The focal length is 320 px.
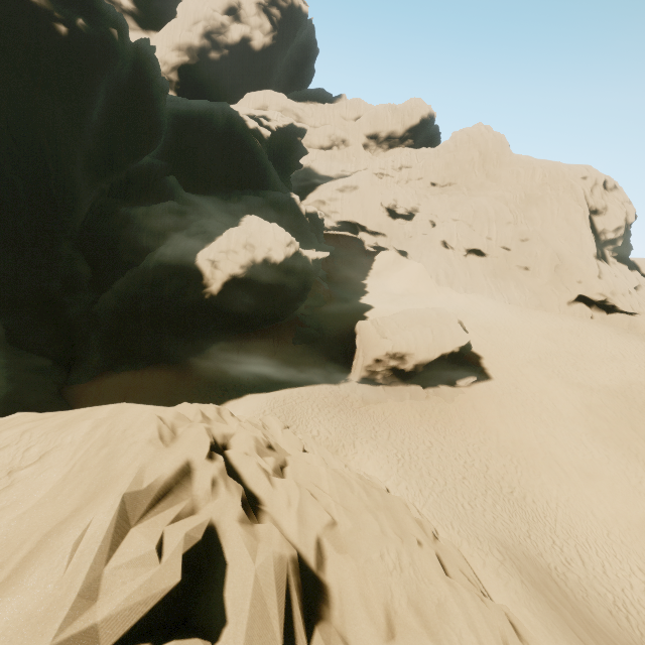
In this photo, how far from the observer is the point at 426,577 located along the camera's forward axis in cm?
730

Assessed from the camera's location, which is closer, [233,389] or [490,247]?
[233,389]

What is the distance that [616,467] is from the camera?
768 inches

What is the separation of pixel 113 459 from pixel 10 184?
2722cm

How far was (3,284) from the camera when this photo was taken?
23.0 metres

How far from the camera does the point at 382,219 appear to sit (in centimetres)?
5991

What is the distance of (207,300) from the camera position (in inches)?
909

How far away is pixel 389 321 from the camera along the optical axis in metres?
29.0

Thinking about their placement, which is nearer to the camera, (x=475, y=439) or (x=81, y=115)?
(x=475, y=439)

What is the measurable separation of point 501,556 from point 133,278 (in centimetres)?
2789

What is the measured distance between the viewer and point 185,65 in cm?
7675

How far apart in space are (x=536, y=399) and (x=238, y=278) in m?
24.4

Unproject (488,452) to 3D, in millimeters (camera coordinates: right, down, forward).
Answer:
(10731, 8383, 20875)

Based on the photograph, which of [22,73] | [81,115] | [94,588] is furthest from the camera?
[81,115]

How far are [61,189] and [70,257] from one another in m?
5.12

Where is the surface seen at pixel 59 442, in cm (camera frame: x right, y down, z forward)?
(-521, 239, 640)

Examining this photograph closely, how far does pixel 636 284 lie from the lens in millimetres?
42031

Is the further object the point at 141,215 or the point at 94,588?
the point at 141,215

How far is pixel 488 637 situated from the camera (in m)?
6.25

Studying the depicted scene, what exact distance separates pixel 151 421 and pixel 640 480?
85.8 ft

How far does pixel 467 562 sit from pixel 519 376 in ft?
58.6

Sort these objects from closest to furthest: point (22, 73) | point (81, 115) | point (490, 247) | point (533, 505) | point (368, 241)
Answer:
1. point (533, 505)
2. point (22, 73)
3. point (81, 115)
4. point (490, 247)
5. point (368, 241)

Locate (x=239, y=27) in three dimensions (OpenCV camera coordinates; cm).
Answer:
(-2000, -7090, 7756)
